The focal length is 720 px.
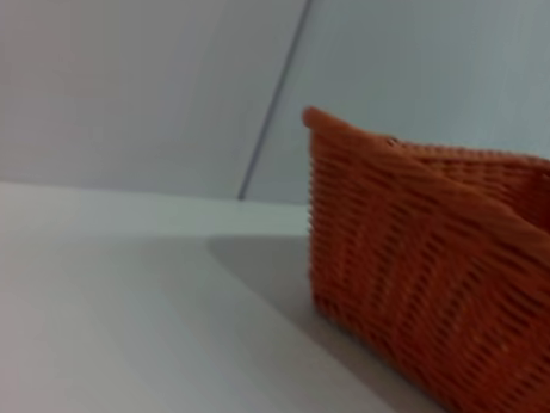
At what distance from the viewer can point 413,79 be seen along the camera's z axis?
2.129 ft

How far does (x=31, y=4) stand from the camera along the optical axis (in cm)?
44.4

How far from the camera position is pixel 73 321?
1.227 ft

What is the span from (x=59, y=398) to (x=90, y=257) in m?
0.138

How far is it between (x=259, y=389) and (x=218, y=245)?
171 millimetres

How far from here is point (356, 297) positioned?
441mm

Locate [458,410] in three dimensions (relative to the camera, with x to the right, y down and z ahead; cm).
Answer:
(10.2, 11.3, 40.5)

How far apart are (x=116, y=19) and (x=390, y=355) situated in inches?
10.83

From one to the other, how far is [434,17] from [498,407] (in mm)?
363

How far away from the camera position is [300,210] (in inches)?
25.96

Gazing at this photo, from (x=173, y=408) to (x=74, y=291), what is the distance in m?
0.101

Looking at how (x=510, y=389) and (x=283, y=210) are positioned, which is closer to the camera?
(x=510, y=389)

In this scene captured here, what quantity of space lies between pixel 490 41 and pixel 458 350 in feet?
1.271

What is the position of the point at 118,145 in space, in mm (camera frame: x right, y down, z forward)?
(-112, -44, 527)

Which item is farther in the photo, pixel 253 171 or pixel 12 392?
pixel 253 171

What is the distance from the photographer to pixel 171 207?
562 mm

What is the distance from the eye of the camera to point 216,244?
528mm

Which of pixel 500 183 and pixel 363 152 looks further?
pixel 500 183

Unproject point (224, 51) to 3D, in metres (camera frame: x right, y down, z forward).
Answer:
(-0.037, -0.113, 0.534)

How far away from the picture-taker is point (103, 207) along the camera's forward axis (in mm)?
519

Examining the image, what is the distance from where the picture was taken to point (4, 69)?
456 millimetres
